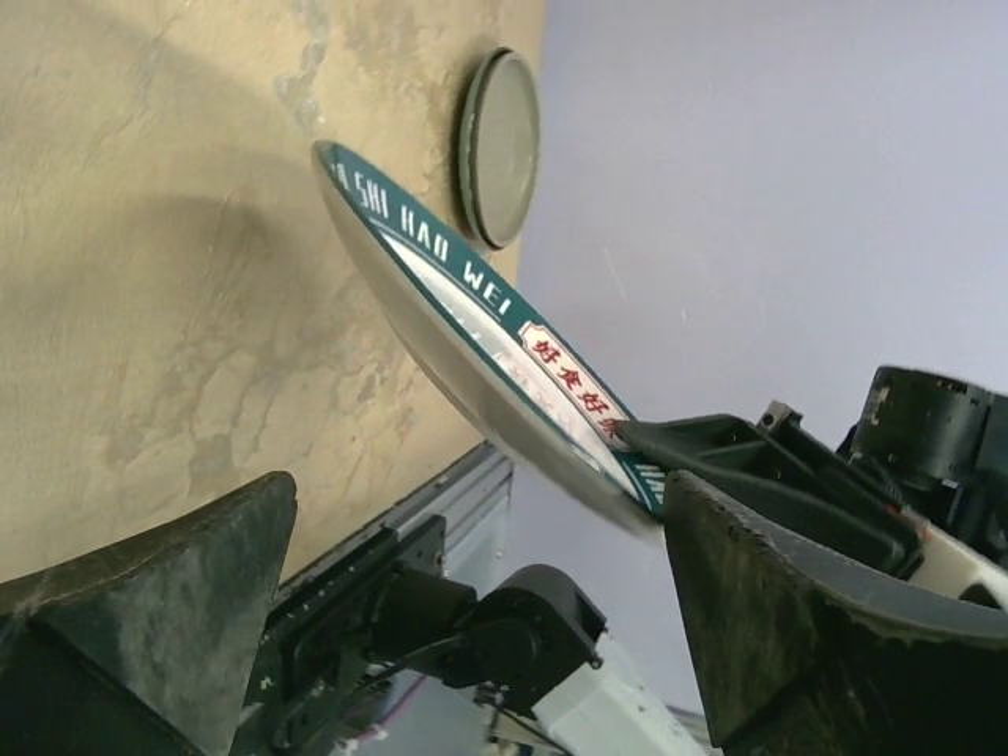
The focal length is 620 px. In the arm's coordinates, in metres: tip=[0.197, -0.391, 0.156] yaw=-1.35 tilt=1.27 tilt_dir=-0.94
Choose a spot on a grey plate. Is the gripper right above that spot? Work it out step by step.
Grey plate: pixel (498, 137)
Spot straight below the gripper: (35, 397)
Gap right in the image ≈ 0.366 m
Gap up in the image ≈ 0.055 m
Image right, in the arm's axes = (cos(yaw), sin(yaw)) = (cos(-1.35), sin(-1.35)) = (0.219, -0.976)
Image up, in the arm's axes = (-sin(yaw), cos(yaw)) = (0.976, 0.219)
Move = gap right * image right + gap up * image up = 0.366 * (0.219, -0.976) + 0.055 * (0.976, 0.219) = (0.134, -0.345) m
Goal = tip + move = (0.197, -0.391) + (0.134, -0.345) = (0.331, -0.736) m
Length of the move = sqrt(0.134^2 + (-0.345)^2) = 0.370 m
Lined up (within 0.02 m)? 0.370 >= 0.02, so no
